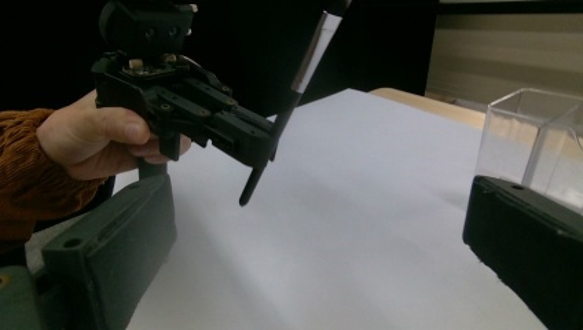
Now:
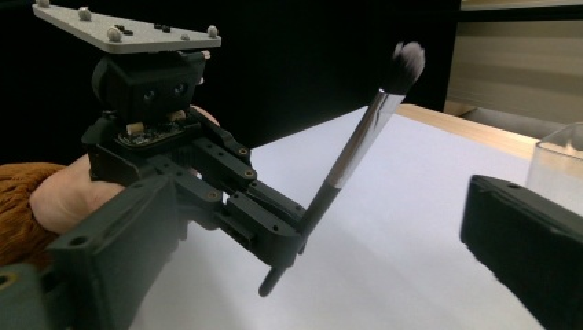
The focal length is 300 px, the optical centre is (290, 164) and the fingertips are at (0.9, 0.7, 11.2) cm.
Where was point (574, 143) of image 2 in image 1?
[522, 109]
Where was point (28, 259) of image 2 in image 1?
[33, 189]
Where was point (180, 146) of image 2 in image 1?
[173, 83]
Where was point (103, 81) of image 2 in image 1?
[110, 21]
